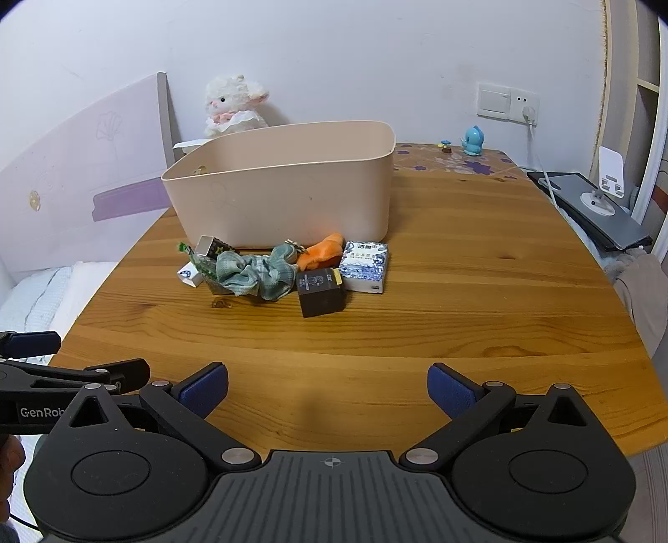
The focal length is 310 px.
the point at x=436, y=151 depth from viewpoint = 629 millimetres
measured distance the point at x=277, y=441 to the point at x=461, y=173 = 544 millimetres
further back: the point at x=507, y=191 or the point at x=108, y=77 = The point at x=108, y=77
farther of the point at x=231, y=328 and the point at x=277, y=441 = The point at x=231, y=328
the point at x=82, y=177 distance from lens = 696 millimetres
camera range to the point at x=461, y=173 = 528 millimetres
